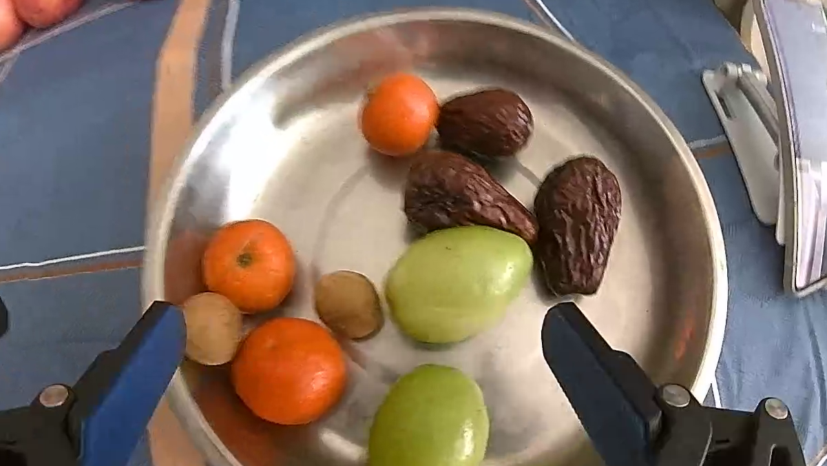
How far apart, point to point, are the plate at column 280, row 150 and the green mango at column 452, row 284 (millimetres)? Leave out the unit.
105

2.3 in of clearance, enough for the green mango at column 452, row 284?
Yes

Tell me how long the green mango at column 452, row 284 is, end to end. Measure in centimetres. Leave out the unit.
5.3

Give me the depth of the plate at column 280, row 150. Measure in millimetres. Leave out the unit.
197

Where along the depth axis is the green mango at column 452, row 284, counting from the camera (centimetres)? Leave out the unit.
13.2

